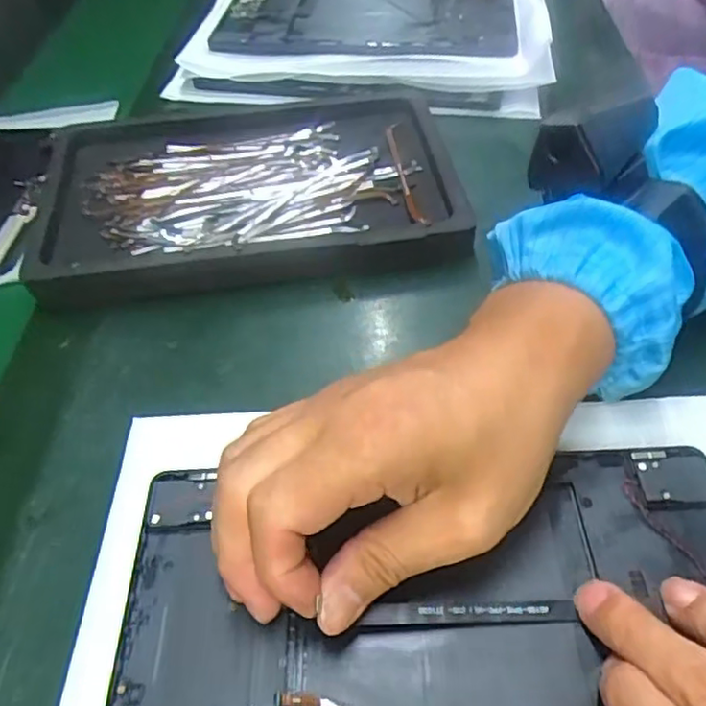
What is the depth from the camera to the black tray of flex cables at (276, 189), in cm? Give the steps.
Opposite edges: (19, 265), (473, 211)
Physical size parallel to the image plane ≈ 28.3 cm
Apparent size = √((473 − 19)² + (265 − 211)²) = 457 px
Focal length ≈ 630 px
Distance from the camera = focal length × physical size / apparent size = 630 × 28.3 / 457 = 39.0 cm
